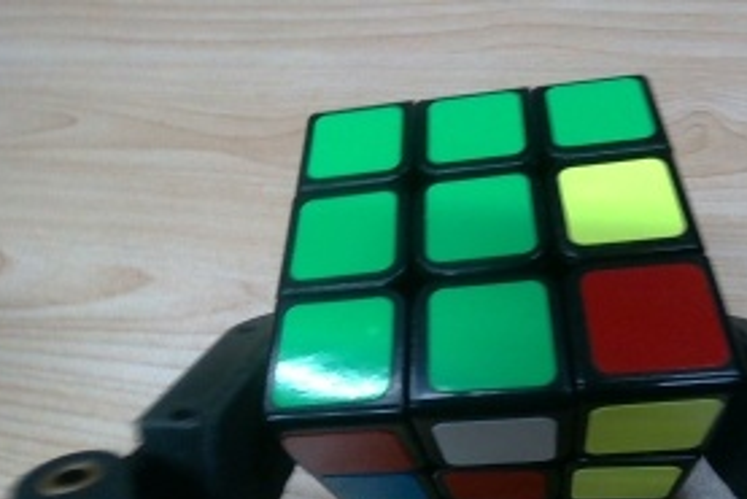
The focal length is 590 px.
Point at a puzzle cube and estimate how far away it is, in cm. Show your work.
Pixel: (502, 370)
Edges: (274, 343), (716, 292)
Apparent size = √((716 − 274)² + (343 − 292)²) = 445 px
Physical size ≈ 5.1 cm
Distance = focal length × physical size ÷ apparent size = 590 × 5.1 ÷ 445 = 6.8 cm
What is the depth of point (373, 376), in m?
0.066
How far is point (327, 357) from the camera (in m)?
0.068
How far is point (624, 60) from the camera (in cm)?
18.2
